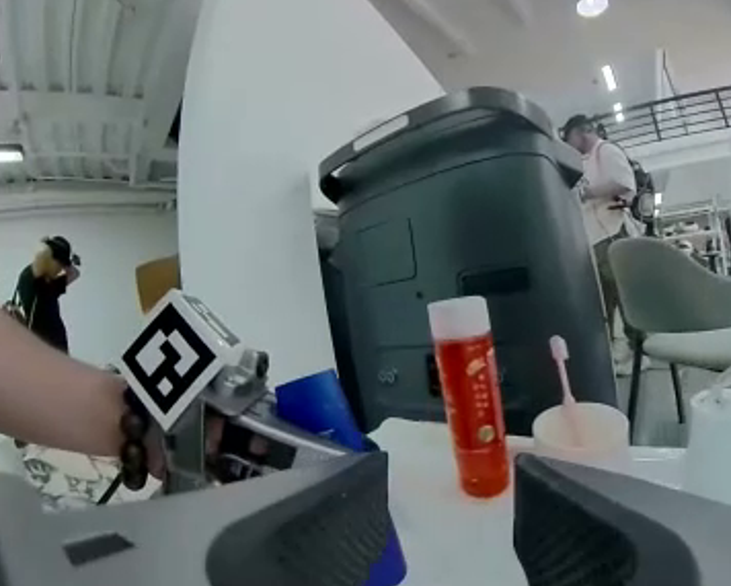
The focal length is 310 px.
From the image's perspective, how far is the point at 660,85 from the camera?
296.7cm

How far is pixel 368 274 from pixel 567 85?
5595 mm

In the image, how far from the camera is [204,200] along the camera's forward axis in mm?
563

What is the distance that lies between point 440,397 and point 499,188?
1.268ft

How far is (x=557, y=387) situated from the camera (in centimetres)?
41.9

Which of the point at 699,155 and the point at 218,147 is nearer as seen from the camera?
the point at 218,147

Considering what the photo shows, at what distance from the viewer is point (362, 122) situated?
1.933 m

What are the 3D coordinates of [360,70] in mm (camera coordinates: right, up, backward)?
(-110, 1567, -2017)

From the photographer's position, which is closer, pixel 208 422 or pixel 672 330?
pixel 208 422

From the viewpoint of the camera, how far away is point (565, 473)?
64 mm

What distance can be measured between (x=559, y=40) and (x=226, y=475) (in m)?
5.891

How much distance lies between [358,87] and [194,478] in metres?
2.348

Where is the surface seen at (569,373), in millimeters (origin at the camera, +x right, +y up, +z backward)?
(321, -130, -416)

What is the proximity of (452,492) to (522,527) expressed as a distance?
26.5 centimetres

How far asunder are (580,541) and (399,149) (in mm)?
614

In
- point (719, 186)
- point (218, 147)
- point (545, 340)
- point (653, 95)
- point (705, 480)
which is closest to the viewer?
point (705, 480)

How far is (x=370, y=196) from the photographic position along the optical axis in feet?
2.112

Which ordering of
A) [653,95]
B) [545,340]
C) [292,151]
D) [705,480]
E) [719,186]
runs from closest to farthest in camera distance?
1. [705,480]
2. [545,340]
3. [292,151]
4. [719,186]
5. [653,95]

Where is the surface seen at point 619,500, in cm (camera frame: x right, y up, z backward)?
(5.3, -4.7, -4.5)

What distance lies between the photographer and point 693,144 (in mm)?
2760

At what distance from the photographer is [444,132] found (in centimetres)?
51.9

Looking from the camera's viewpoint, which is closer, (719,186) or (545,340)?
(545,340)

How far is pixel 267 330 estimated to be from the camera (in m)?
0.597
